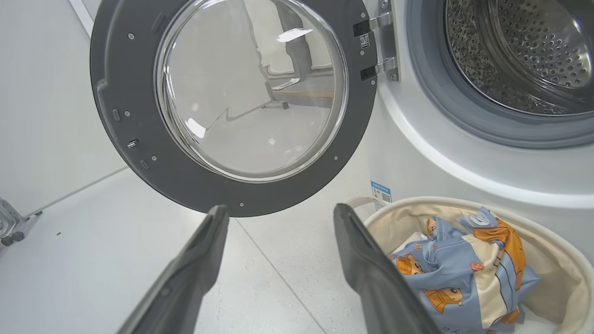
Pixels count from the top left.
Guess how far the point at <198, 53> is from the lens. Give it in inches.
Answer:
15.4 in
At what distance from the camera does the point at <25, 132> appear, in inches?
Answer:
54.0 in
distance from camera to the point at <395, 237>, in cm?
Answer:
53.0 cm
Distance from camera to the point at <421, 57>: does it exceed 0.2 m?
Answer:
yes
